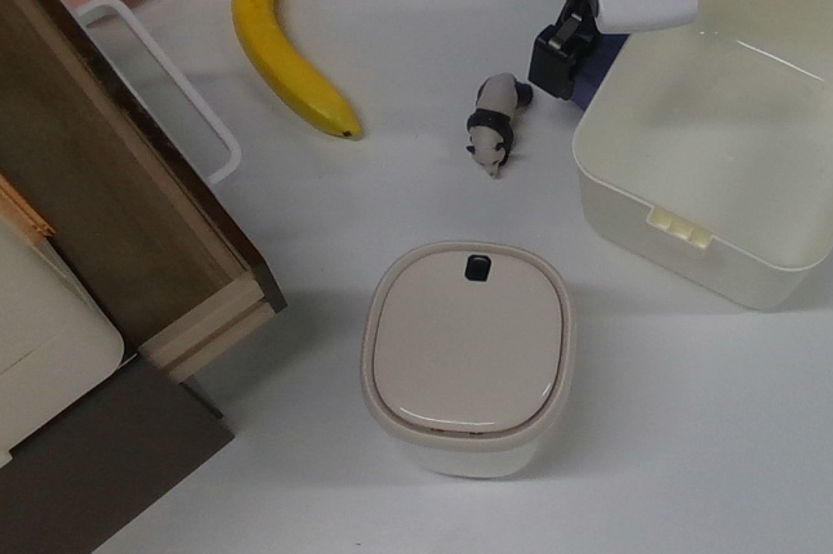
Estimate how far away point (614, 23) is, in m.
0.70
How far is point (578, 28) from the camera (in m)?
0.81
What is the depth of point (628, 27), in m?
0.70
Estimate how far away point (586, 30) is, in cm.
80.3
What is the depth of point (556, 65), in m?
0.80
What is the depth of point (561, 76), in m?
0.81
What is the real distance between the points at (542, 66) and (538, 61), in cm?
0.5
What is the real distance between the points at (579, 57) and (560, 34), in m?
0.04
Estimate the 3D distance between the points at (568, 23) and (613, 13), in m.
0.11
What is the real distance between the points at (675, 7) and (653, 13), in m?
0.01
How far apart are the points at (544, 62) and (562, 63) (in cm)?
1.9
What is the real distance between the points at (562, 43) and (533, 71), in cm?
4.3
